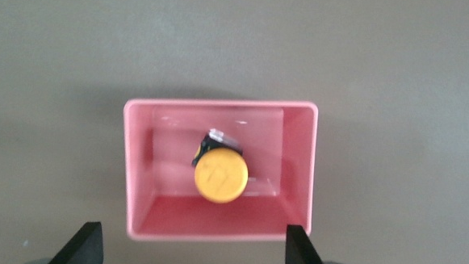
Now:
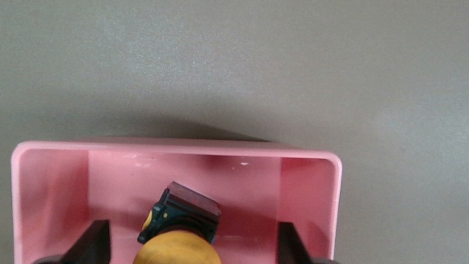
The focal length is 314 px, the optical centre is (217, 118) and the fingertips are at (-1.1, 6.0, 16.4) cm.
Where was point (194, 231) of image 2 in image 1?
[230, 149]
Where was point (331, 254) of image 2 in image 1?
[312, 178]
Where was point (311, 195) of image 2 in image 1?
[300, 136]
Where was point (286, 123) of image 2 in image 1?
[286, 90]
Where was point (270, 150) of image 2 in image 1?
[273, 102]
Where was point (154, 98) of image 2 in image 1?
[195, 74]
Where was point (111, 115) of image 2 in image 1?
[166, 88]
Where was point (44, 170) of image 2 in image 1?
[138, 119]
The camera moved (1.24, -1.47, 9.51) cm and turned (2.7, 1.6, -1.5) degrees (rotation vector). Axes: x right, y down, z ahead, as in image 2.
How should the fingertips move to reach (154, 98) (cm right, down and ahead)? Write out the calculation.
In image 1: (195, 74)
Lens distortion: small
With the camera's turn undone = (195, 74) rotated by (-2.7, -1.6, 1.5) degrees = (187, 88)
Parallax in x = 187 − 154 = 33 px
Pixels from centre = 187 − 217 = -30 px
Depth = (focal length × move right − pixels from centre × move ahead) / parallax = (314 × 1.24 − (-30) × 9.51) / 33 = (389.36 − (-285.3)) / 33 = 674.66 / 33 = 20.4 cm
Right of the camera = (x − centre x) × depth / focal length = (154 − 217) × 20.4 / 314 = -4.1 cm
Down from the camera = (y − centre y) × depth / focal length = (98 − 118) × 20.4 / 314 = -1.3 cm
From the fingertips = (right, down, depth) − fingertips = (-4.1, -1.3, 20.4) − (-1.1, 6.0, 16.4) = (-3.0, -7.3, 4.0) cm
If I closed now, would that point be between the fingertips? no
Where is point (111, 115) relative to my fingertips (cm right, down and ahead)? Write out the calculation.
In image 1: (166, 88)
Lens distortion: small
With the camera's turn undone = (166, 88) rotated by (-2.7, -1.6, 1.5) degrees = (158, 101)
Parallax in x = 158 − 111 = 47 px
Pixels from centre = 158 − 217 = -59 px
Depth = (focal length × move right − pixels from centre × move ahead) / parallax = (314 × 1.24 − (-59) × 9.51) / 47 = (389.36 − (-561.09)) / 47 = 950.45 / 47 = 20.2 cm
Right of the camera = (x − centre x) × depth / focal length = (111 − 217) × 20.2 / 314 = -6.8 cm
Down from the camera = (y − centre y) × depth / focal length = (115 − 118) × 20.2 / 314 = -0.2 cm
From the fingertips = (right, down, depth) − fingertips = (-6.8, -0.2, 20.2) − (-1.1, 6.0, 16.4) = (-5.7, -6.2, 3.8) cm
If I closed now, would that point be between the fingertips? no
